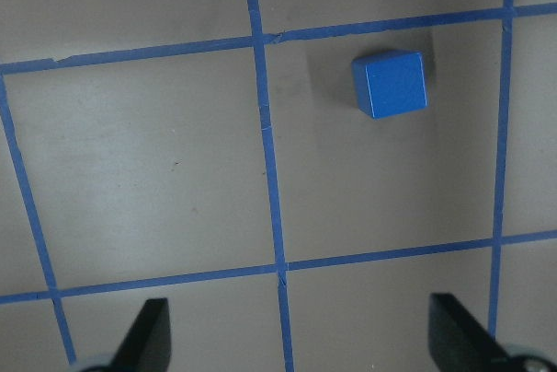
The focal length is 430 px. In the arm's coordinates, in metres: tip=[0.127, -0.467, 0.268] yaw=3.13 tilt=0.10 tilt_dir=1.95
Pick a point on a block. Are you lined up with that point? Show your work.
Block: at (390, 87)
Going straight down, the gripper lands at: (266, 153)
Gap right in the image ≈ 0.105 m
Gap up in the image ≈ 0.066 m
Image right, in the arm's axes = (cos(yaw), sin(yaw)) = (cos(3.13), sin(3.13)) = (-1.000, 0.012)
Image up, in the arm's axes = (-sin(yaw), cos(yaw)) = (-0.012, -1.000)
Move = gap right * image right + gap up * image up = 0.105 * (-1.000, 0.012) + 0.066 * (-0.012, -1.000) = (-0.106, -0.065) m
New position = tip + move = (0.127, -0.467) + (-0.106, -0.065) = (0.021, -0.532) m
Length of the move = sqrt((-0.106)^2 + (-0.065)^2) = 0.124 m
Lined up (within 0.02 m)? 0.124 >= 0.02, so no
